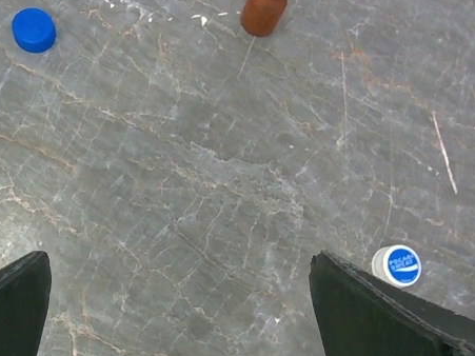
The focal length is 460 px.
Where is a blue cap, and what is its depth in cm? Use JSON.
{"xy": [33, 22], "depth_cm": 32.5}
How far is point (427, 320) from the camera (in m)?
0.09
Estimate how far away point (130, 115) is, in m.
0.33
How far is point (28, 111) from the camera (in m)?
0.32
